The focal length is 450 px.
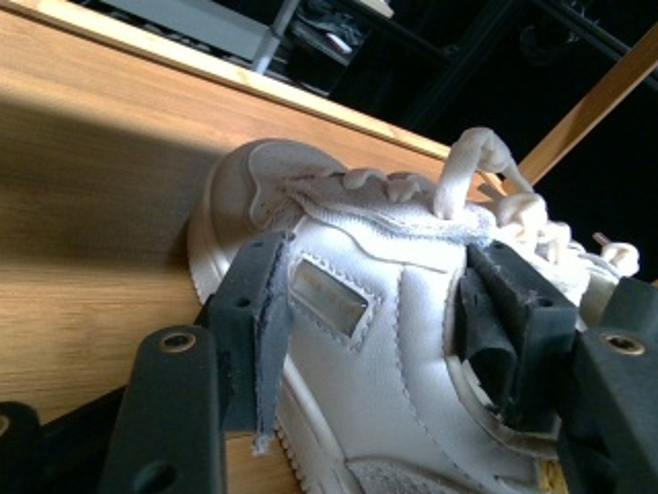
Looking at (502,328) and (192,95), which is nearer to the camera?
(502,328)

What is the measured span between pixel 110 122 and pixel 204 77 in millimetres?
79

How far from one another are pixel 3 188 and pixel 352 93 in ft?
4.812

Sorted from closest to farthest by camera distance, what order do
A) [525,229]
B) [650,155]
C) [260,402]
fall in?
1. [260,402]
2. [525,229]
3. [650,155]

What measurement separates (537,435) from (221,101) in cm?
20.8

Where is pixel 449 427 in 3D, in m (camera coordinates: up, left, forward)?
(-0.034, -0.022, 0.083)

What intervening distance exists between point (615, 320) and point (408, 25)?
1375 mm

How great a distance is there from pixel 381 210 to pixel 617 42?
129.9 centimetres

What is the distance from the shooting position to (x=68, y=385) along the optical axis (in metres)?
0.102

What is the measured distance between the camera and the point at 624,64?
306 mm

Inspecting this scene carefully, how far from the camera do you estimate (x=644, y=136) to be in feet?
3.238

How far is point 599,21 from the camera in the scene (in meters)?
1.135

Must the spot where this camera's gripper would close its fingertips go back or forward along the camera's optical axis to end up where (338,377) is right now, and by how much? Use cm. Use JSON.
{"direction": "back", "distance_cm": 2.1}

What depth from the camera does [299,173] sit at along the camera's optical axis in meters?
0.142

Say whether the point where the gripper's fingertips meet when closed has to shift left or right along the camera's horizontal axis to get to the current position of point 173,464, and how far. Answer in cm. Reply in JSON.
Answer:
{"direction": "left", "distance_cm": 2.8}

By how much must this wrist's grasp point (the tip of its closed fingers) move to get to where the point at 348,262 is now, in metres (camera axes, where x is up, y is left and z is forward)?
(0.004, 0.007, -0.016)

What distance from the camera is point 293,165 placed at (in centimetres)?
14.9

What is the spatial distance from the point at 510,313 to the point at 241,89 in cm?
21.5

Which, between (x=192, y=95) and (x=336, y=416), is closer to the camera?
(x=336, y=416)

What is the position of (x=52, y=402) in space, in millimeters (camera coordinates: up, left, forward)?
(-34, 61, 98)

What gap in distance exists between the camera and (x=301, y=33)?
1738 mm

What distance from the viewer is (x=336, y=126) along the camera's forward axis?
11.39 inches

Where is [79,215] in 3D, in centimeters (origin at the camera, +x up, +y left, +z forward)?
(1.0, 7.6, 13.6)

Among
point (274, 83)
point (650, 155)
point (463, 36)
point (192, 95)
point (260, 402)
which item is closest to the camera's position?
point (260, 402)

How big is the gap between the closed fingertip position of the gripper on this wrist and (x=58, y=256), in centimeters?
8.6

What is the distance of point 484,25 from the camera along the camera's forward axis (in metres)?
1.275
